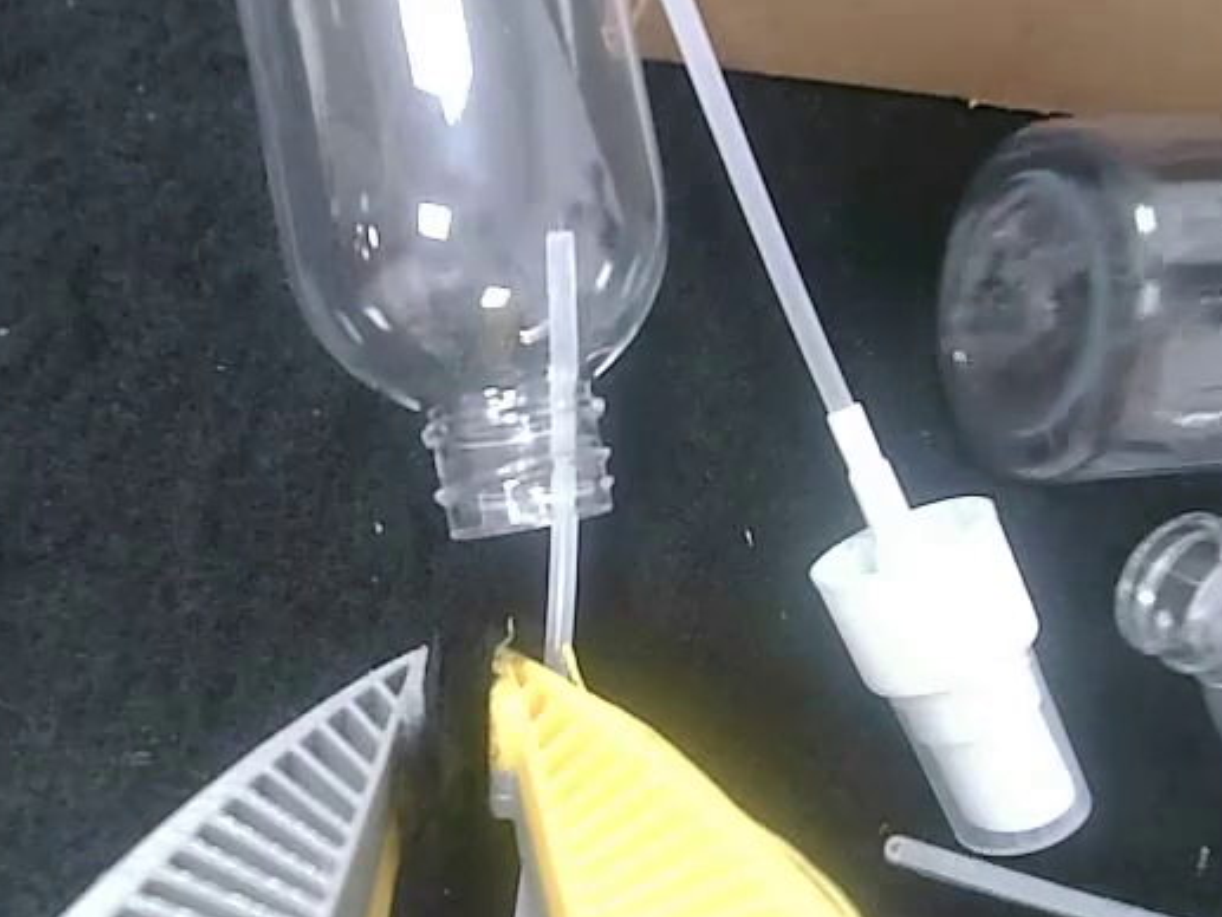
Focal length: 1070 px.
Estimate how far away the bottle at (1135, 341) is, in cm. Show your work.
Actual size ~ 4.1 cm
Opposite edges: (1135, 121), (1135, 471)
Apparent size = 471 - 121 = 350 px
Depth = focal length * actual size / apparent size = 1070 * 4.1 / 350 = 12.5 cm
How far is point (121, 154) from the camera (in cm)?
14.8
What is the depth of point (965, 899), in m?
0.15
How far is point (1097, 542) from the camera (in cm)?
15.5
